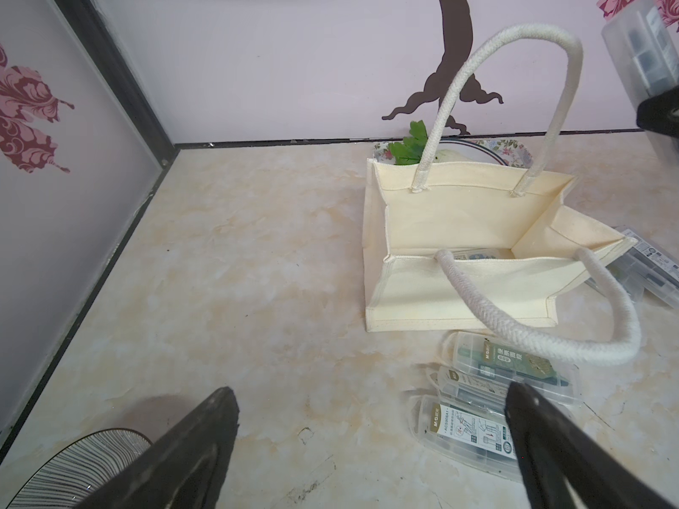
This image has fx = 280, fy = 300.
Estimate the distance between the camera and the surface at (107,445). Measure in m. Digits only.

0.260

How far off is the surface at (232,442) from whoever took this picture, in m? Digits only.

0.101

Which of these two is further from the camera: the surface at (297,208), the surface at (241,361)?

surface at (297,208)

Where along the depth axis is the surface at (99,103), counting from the camera, in m? Digits only.

0.497

